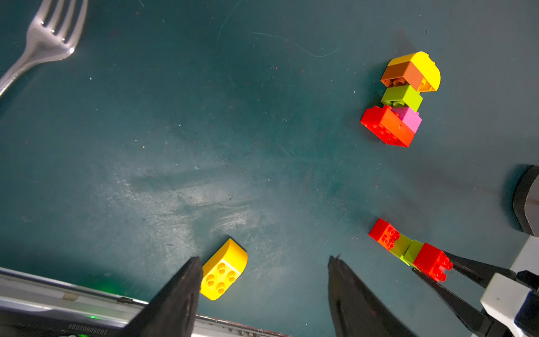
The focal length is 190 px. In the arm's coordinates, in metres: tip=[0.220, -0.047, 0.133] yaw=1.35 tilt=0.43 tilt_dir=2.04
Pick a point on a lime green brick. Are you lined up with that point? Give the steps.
Lime green brick: pixel (401, 96)
Going straight down, the gripper lands at: (229, 189)
Error right in the image ≈ 0.200 m
Error up in the image ≈ 0.096 m
Image right, in the arm's axes = (cos(yaw), sin(yaw)) = (cos(1.35), sin(1.35)) = (0.219, 0.976)
Image up, in the arm's axes = (-sin(yaw), cos(yaw)) = (-0.976, 0.219)
Move = error right × image right + error up × image up = 0.200 × (0.219, 0.976) + 0.096 × (-0.976, 0.219) = (-0.050, 0.216) m
Target = tip + move = (0.220, -0.047) + (-0.050, 0.216) = (0.170, 0.169) m
Length of the move = √((-0.050)² + 0.216²) = 0.222 m
Lined up (within 0.02 m)? 0.222 ≥ 0.02, so no
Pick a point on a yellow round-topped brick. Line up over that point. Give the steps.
Yellow round-topped brick: pixel (223, 268)
Going straight down, the gripper lands at: (229, 189)
Error right in the image ≈ -0.013 m
Error up in the image ≈ -0.076 m
Image right, in the arm's axes = (cos(yaw), sin(yaw)) = (cos(1.35), sin(1.35)) = (0.219, 0.976)
Image up, in the arm's axes = (-sin(yaw), cos(yaw)) = (-0.976, 0.219)
Move = error right × image right + error up × image up = -0.013 × (0.219, 0.976) + (-0.076) × (-0.976, 0.219) = (0.071, -0.029) m
Target = tip + move = (0.220, -0.047) + (0.071, -0.029) = (0.291, -0.076) m
Length of the move = √(0.071² + (-0.029)²) = 0.077 m
Lined up already (within 0.02 m)? 0.077 ≥ 0.02, so no
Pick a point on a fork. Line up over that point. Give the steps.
Fork: pixel (49, 45)
Going straight down, the gripper lands at: (229, 189)
Error right in the image ≈ -0.132 m
Error up in the image ≈ 0.122 m
Image right, in the arm's axes = (cos(yaw), sin(yaw)) = (cos(1.35), sin(1.35)) = (0.219, 0.976)
Image up, in the arm's axes = (-sin(yaw), cos(yaw)) = (-0.976, 0.219)
Move = error right × image right + error up × image up = -0.132 × (0.219, 0.976) + 0.122 × (-0.976, 0.219) = (-0.148, -0.102) m
Target = tip + move = (0.220, -0.047) + (-0.148, -0.102) = (0.072, -0.149) m
Length of the move = √((-0.148)² + (-0.102)²) = 0.180 m
Lined up already (within 0.02 m)? 0.180 ≥ 0.02, so no
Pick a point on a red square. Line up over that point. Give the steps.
Red square: pixel (384, 233)
Going straight down, the gripper lands at: (229, 189)
Error right in the image ≈ 0.224 m
Error up in the image ≈ -0.085 m
Image right, in the arm's axes = (cos(yaw), sin(yaw)) = (cos(1.35), sin(1.35)) = (0.219, 0.976)
Image up, in the arm's axes = (-sin(yaw), cos(yaw)) = (-0.976, 0.219)
Move = error right × image right + error up × image up = 0.224 × (0.219, 0.976) + (-0.085) × (-0.976, 0.219) = (0.132, 0.200) m
Target = tip + move = (0.220, -0.047) + (0.132, 0.200) = (0.352, 0.153) m
Length of the move = √(0.132² + 0.200²) = 0.240 m
Lined up already (within 0.02 m)? 0.240 ≥ 0.02, so no
